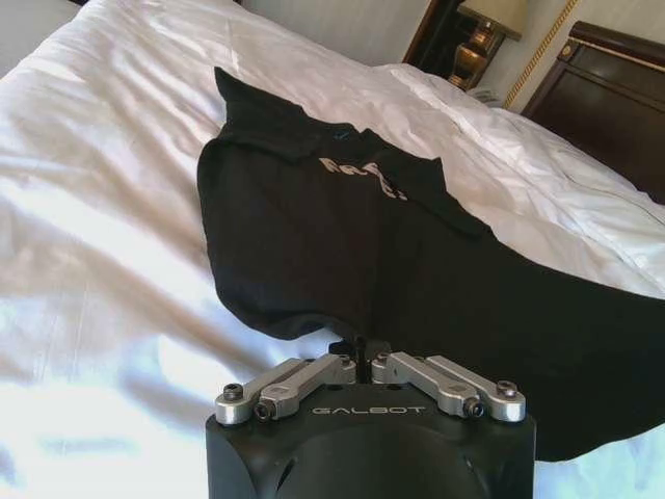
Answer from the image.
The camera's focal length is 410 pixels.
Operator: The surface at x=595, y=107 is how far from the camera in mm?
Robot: 2034 mm.
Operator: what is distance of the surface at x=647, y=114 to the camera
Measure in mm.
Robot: 1818 mm.
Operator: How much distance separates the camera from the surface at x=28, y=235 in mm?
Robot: 285 mm.
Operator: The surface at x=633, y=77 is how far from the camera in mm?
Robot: 1889 mm.
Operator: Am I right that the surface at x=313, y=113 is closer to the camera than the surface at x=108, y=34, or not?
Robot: No.
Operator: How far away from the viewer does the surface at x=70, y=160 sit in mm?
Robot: 371 mm.
